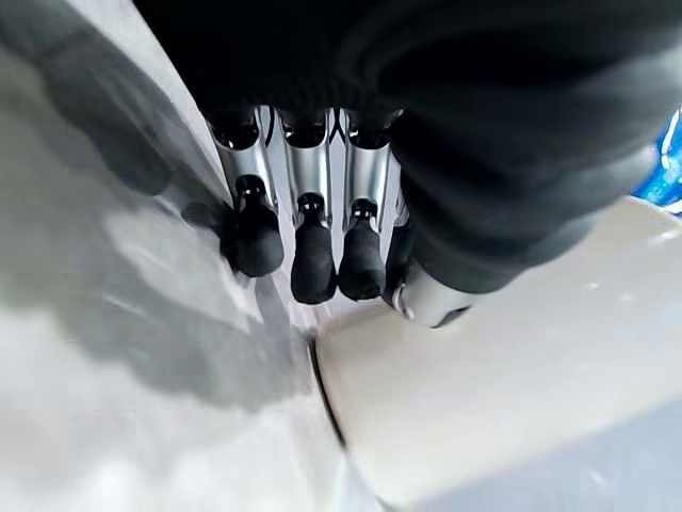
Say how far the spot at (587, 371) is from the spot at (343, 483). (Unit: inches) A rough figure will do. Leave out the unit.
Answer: 5
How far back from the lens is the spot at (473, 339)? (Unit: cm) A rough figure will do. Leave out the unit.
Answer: 15
